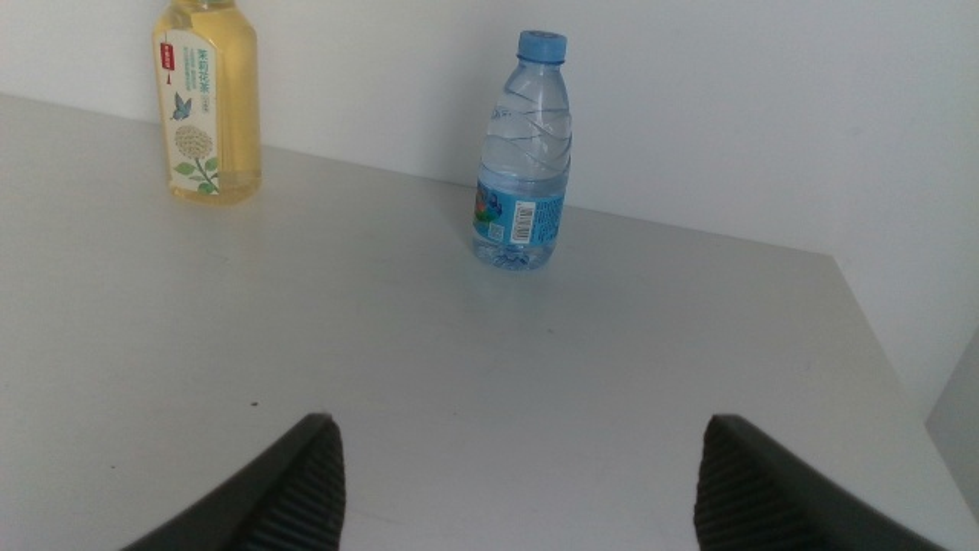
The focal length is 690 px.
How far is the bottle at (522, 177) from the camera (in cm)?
48.1
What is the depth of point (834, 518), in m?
0.082
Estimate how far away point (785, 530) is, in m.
0.087
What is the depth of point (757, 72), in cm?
55.6
